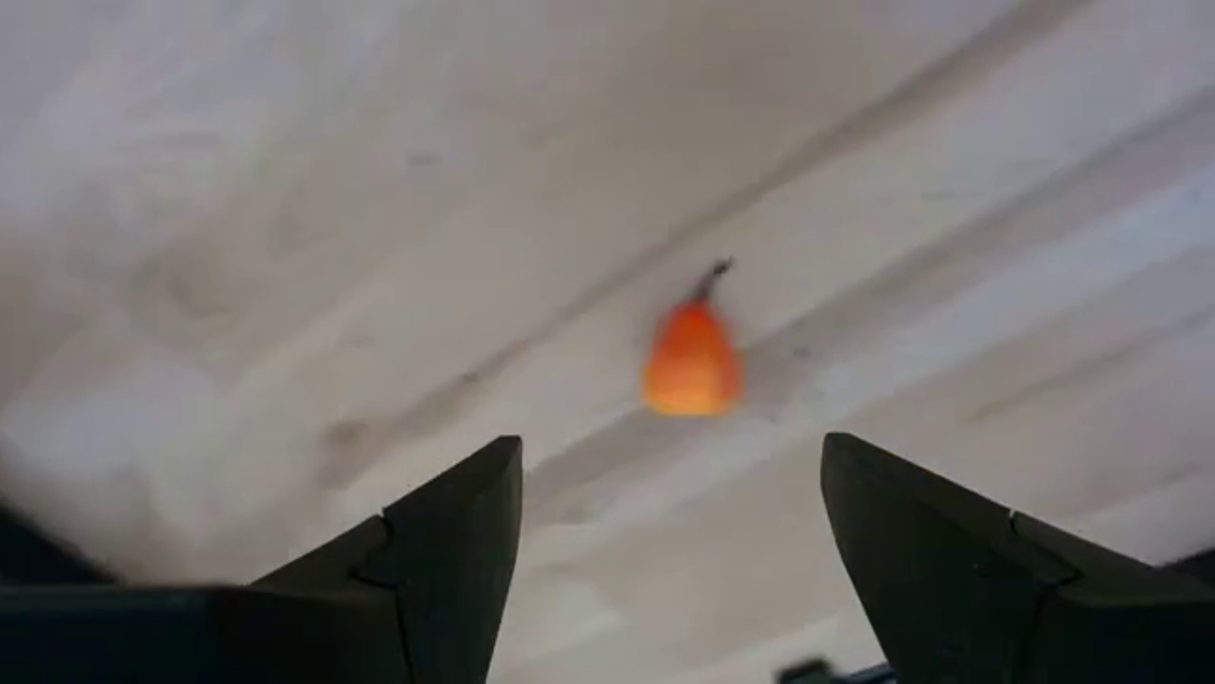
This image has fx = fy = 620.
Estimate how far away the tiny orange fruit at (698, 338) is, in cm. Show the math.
Real span ~ 2.6 cm
Opposite edges: (651, 344), (732, 335)
Apparent span = sqrt((732 - 651)**2 + (344 - 335)**2) = 81 px
Distance = focal length * real span / apparent span = 620 * 2.6 / 81 = 19.9 cm
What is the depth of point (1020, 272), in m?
0.188
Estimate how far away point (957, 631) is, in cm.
7.0
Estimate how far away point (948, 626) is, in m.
0.072
